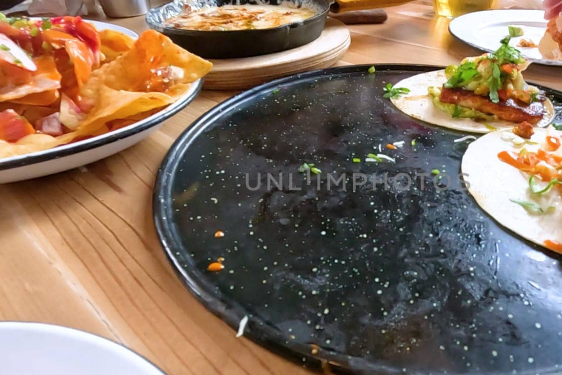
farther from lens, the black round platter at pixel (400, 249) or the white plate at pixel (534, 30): white plate
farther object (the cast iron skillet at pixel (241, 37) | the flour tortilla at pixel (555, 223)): cast iron skillet
